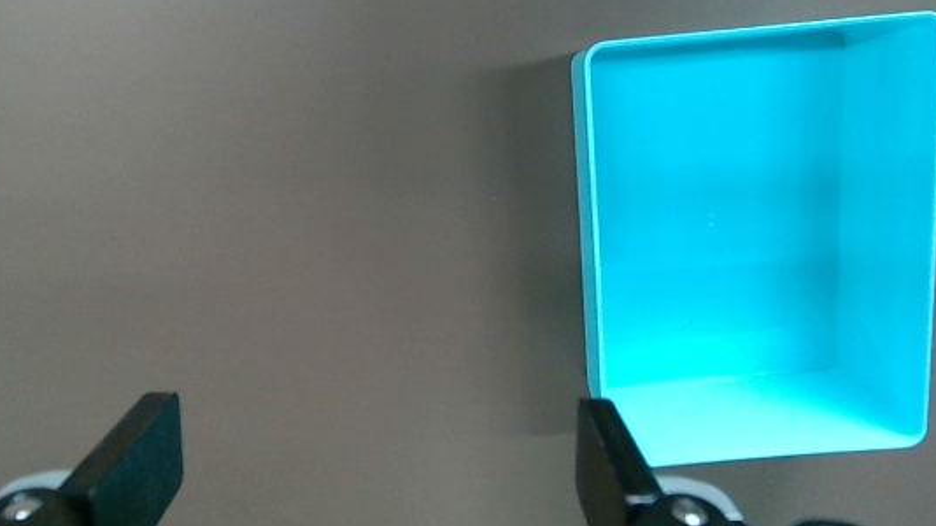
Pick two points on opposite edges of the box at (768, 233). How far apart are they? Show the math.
Physical size: about 32.7 cm
Edges: (758, 29), (780, 455)
Apparent size = sqrt((780 - 758)^2 + (455 - 29)^2) = 427 px
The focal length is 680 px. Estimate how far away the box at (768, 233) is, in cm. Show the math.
Distance from the camera = focal length * physical size / apparent size = 680 * 32.7 / 427 = 52.1 cm
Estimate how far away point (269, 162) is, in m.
0.571
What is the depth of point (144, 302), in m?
0.597
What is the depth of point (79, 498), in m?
0.113
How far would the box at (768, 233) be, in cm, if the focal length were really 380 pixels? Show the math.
Distance from the camera = focal length * physical size / apparent size = 380 * 32.7 / 427 = 29.1 cm
